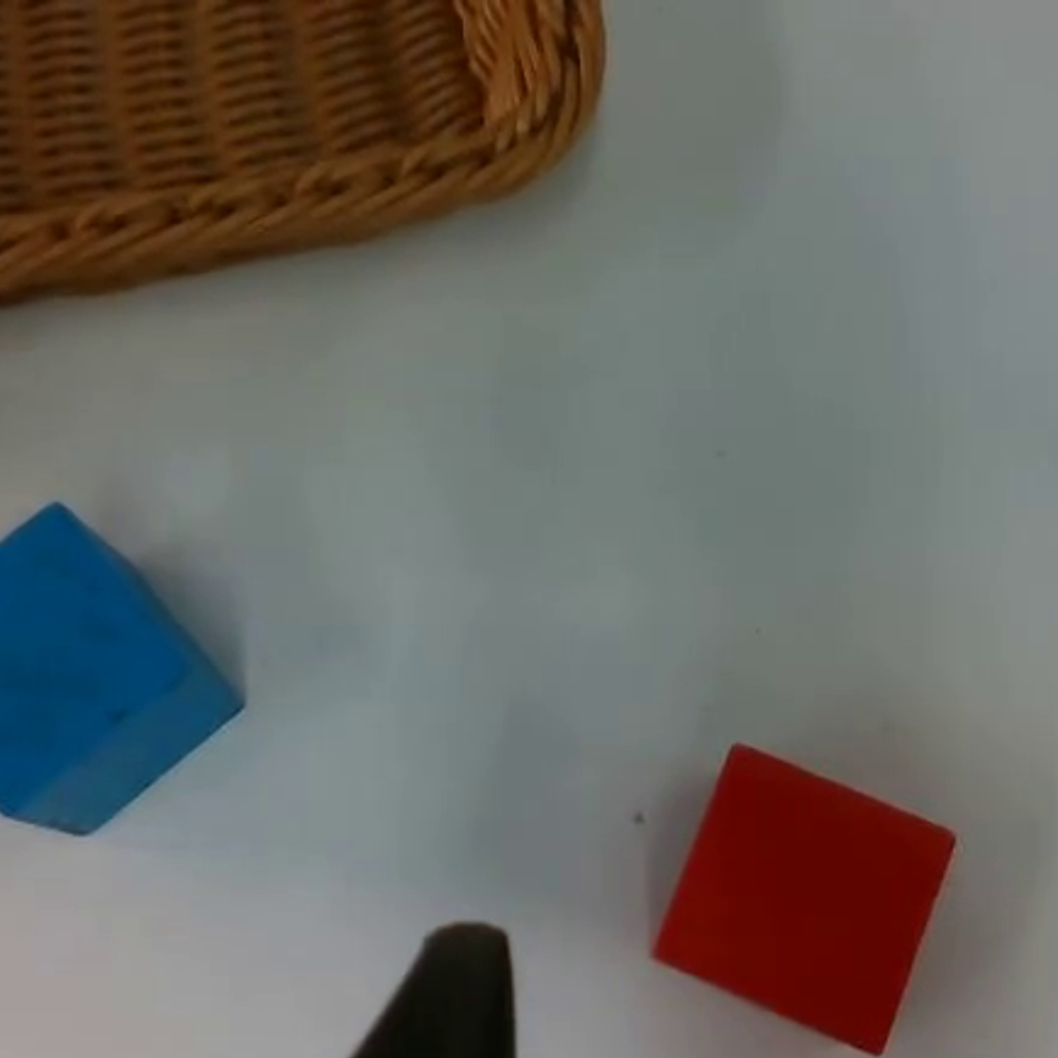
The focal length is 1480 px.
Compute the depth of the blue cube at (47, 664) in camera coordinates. Looks like 31.2 cm.
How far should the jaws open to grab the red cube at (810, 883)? About 4.6 cm.
